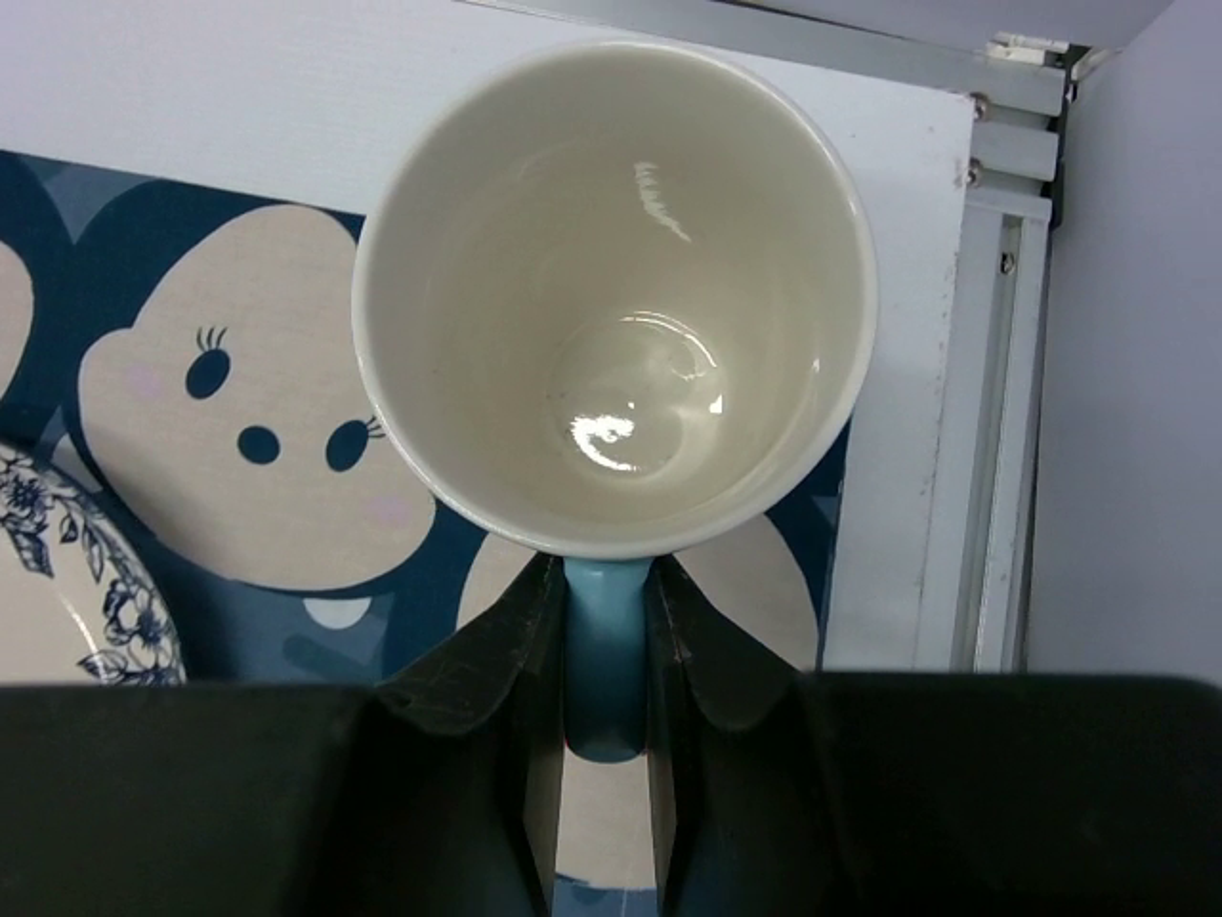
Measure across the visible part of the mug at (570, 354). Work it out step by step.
Real size ≈ 7.6 cm
Edge pixels: (365, 226), (787, 490)
Apparent size = √((787 - 365)² + (490 - 226)²) = 498 px
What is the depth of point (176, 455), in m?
0.256
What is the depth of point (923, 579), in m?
0.262
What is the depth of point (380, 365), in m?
0.115
